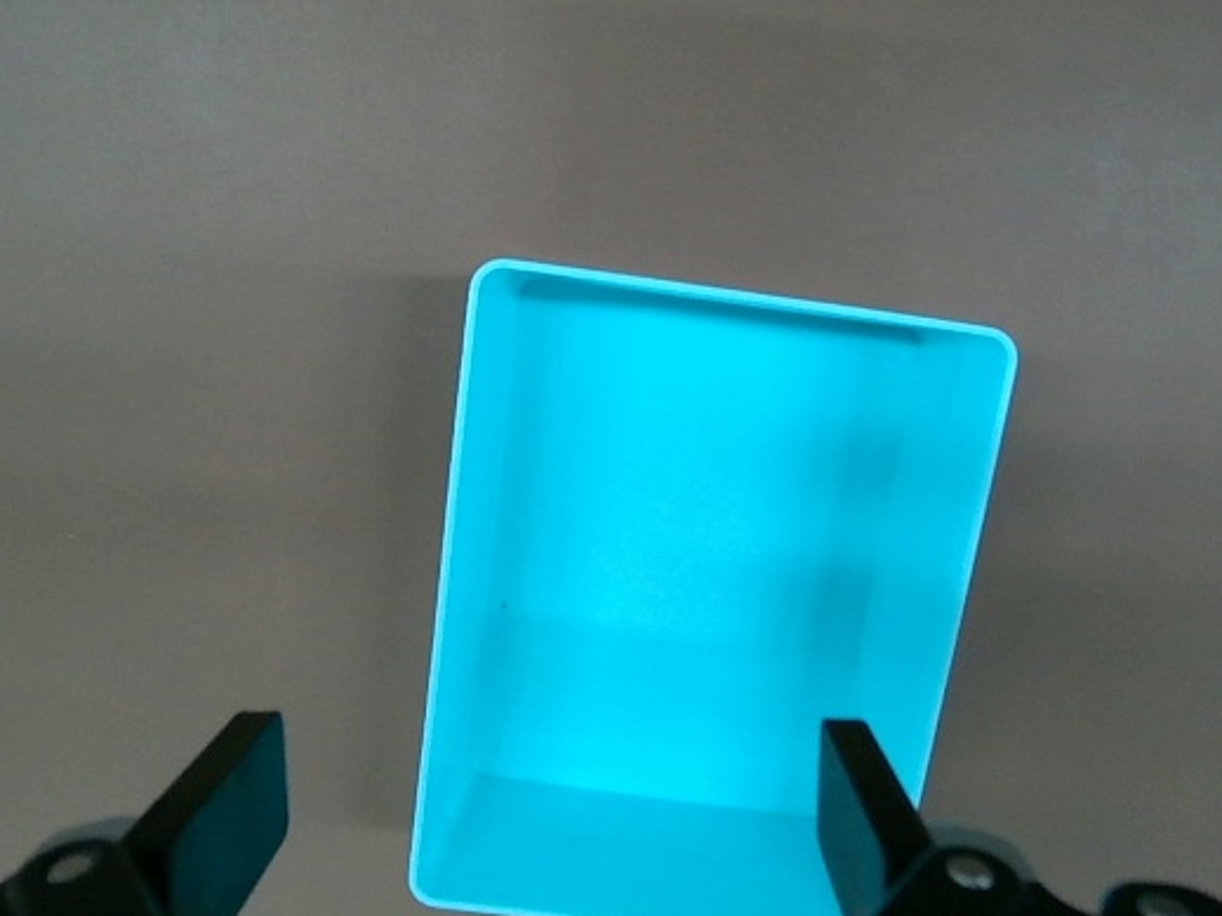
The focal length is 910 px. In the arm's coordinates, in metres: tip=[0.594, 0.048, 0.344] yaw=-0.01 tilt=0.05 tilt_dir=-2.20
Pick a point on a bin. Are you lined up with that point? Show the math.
Bin: pixel (709, 592)
Going straight down, the gripper lands at: (610, 422)
Error right in the picture ≈ 0.053 m
Error up in the picture ≈ -0.096 m
Picture right, in the arm's axes = (cos(yaw), sin(yaw)) = (cos(-0.01), sin(-0.01)) = (1.000, -0.010)
Picture up, in the arm's axes = (-sin(yaw), cos(yaw)) = (0.010, 1.000)
Move = error right × picture right + error up × picture up = 0.053 × (1.000, -0.010) + (-0.096) × (0.010, 1.000) = (0.052, -0.097) m
New position = tip + move = (0.594, 0.048) + (0.052, -0.097) = (0.646, -0.049) m
Length of the move = √(0.052² + (-0.097)²) = 0.110 m
Lined up (within 0.02 m)? 0.110 ≥ 0.02, so no
